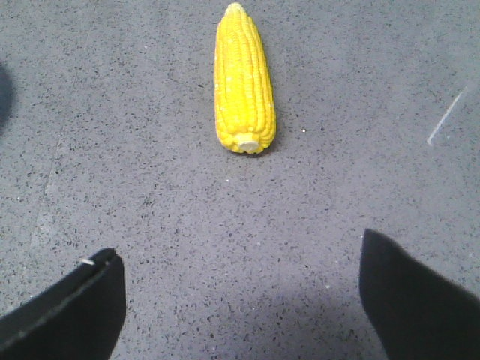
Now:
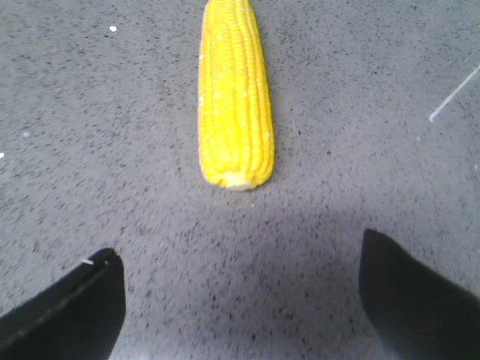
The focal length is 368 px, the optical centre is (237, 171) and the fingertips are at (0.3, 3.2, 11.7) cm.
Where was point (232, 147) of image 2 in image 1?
[241, 112]
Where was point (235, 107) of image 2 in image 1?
[243, 85]
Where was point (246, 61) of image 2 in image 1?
[251, 56]
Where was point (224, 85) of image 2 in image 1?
[234, 71]
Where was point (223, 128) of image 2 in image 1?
[233, 100]
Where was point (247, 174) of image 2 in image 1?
[254, 135]
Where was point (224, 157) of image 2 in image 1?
[235, 119]
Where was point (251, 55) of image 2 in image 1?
[255, 52]
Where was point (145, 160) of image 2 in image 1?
[172, 137]
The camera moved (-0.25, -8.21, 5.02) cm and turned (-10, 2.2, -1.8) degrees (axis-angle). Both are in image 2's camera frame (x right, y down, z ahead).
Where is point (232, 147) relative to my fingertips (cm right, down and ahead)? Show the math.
Same point in image 1: (241, 112)
Lens distortion: small
Without the rotation = (241, 112) rotated by (10, -2.2, 1.8) degrees = (230, 43)
Shift in y = 43 - 147 = -104 px
Pixels from centre = 43 - 171 = -128 px
Depth = (focal length * move down - pixels from centre * move ahead) / shift = (368 * (-8.21) - (-128) * 5.02) / (-104) = (-3021.28 - (-642.56)) / (-104) = -2378.72 / (-104) = 22.9 cm
Right of the camera = (x - centre x) * depth / focal length = (232 - 237) * 22.9 / 368 = -0.3 cm
Down from the camera = (y - centre y) * depth / focal length = (147 - 171) * 22.9 / 368 = -1.5 cm
From the fingertips = (right, down, depth) - fingertips = (-0.3, -1.5, 22.9) - (0.3, 3.2, 11.7) = (-0.6, -4.7, 11.2) cm
Between the fingers? no
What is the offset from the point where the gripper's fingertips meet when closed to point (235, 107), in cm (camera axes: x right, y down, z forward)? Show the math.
Same point in image 1: (243, 85)
Lens distortion: small
Without the rotation = (243, 85) rotated by (10, -2.2, 1.8) degrees = (233, 14)
Shift in y = 14 - 107 = -93 px
Pixels from centre = 14 - 171 = -157 px
Depth = (focal length * move down - pixels from centre * move ahead) / shift = (368 * (-8.21) - (-157) * 5.02) / (-93) = (-3021.28 - (-788.14)) / (-93) = -2233.14 / (-93) = 24.0 cm
Right of the camera = (x - centre x) * depth / focal length = (235 - 237) * 24.0 / 368 = -0.1 cm
Down from the camera = (y - centre y) * depth / focal length = (107 - 171) * 24.0 / 368 = -4.2 cm
From the fingertips = (right, down, depth) - fingertips = (-0.1, -4.2, 24.0) - (0.3, 3.2, 11.7) = (-0.4, -7.4, 12.3) cm
Between the fingers? no
